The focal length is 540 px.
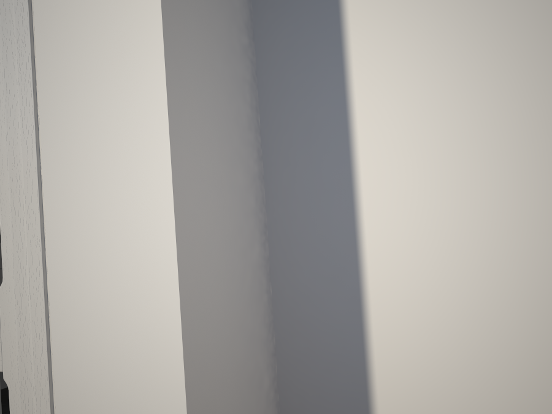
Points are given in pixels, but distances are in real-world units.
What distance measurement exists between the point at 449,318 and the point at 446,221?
4.6 inches

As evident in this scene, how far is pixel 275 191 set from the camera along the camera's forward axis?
30.1 inches

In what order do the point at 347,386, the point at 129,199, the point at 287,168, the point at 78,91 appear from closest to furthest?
the point at 129,199
the point at 78,91
the point at 347,386
the point at 287,168

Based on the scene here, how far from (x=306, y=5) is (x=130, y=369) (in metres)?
0.52

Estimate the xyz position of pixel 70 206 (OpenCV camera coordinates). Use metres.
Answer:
(-0.25, 0.00, 0.66)

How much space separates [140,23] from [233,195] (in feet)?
0.75

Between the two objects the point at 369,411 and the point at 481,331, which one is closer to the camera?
the point at 481,331

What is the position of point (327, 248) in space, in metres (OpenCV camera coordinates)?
(0.07, 0.06, 0.73)

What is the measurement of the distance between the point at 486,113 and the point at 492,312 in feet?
0.76

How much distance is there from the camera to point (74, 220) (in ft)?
2.14

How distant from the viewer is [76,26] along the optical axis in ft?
2.16

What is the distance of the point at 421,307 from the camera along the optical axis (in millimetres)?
667

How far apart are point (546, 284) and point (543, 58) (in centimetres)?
25

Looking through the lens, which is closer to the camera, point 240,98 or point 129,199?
point 129,199

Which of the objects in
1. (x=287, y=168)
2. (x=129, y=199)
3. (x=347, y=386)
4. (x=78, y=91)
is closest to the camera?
(x=129, y=199)

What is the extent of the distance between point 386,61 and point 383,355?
1.23 ft

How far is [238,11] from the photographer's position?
2.47 feet

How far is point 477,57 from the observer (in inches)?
25.4

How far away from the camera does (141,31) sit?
611 millimetres

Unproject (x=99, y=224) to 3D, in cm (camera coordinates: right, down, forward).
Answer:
(-21, 2, 63)

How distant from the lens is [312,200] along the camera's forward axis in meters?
0.74

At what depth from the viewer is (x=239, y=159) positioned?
2.35ft

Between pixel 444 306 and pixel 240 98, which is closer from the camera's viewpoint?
pixel 444 306
